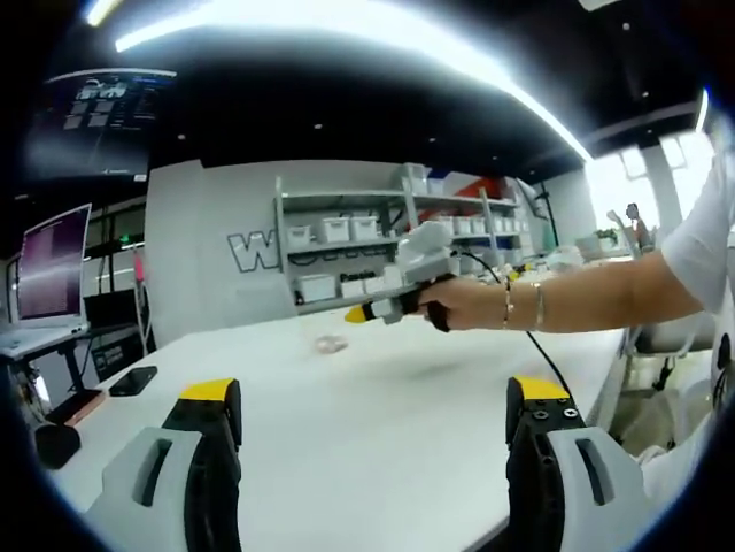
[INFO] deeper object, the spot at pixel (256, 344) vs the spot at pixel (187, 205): the spot at pixel (187, 205)
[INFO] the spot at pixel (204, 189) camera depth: 2.3 m
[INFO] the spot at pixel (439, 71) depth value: 1.7 m
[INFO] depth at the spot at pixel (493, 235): 3.4 m
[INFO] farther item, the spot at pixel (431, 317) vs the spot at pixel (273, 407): the spot at pixel (431, 317)
